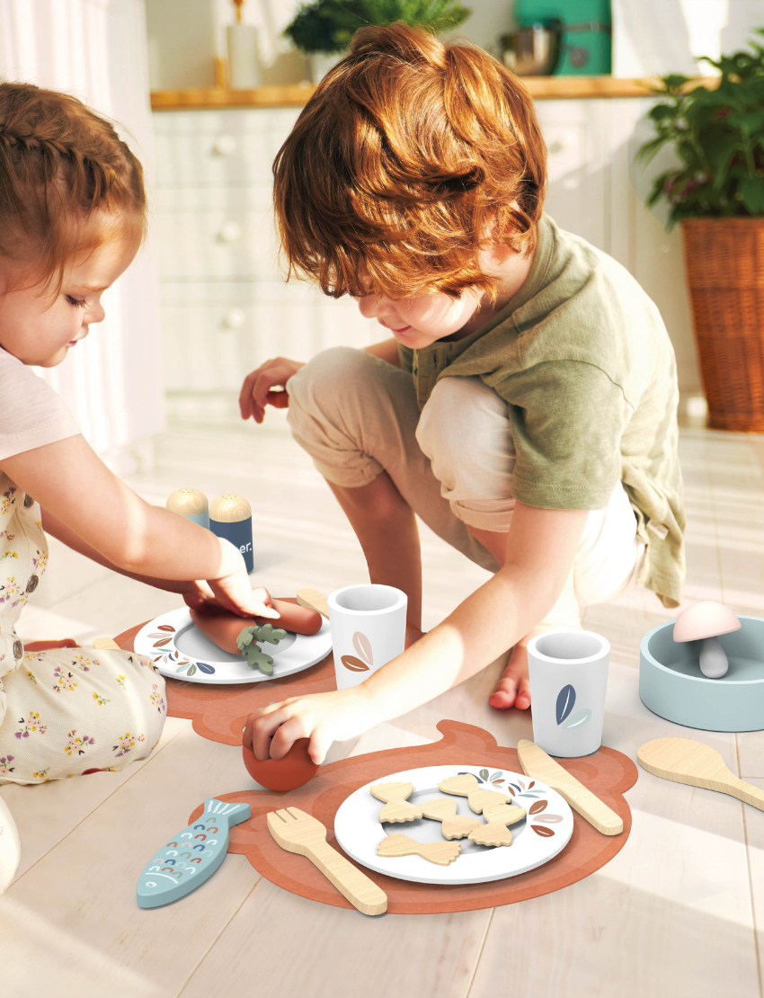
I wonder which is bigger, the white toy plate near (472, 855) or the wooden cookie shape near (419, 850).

The white toy plate.

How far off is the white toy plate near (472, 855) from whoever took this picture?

About 90.1 centimeters.

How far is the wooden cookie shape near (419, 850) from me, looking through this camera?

About 90.2 centimeters.

